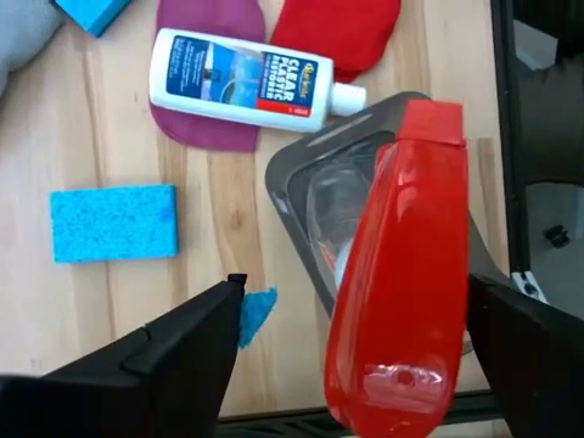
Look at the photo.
How far forward of the tool tip is the grey bin @ (291, 183), along the tool axis (inches)? A rough figure will do. Just the number. -> 10
Is the arm lined up on the grey bin @ (291, 183), give or take 0.94 inches? Yes or no? -> No
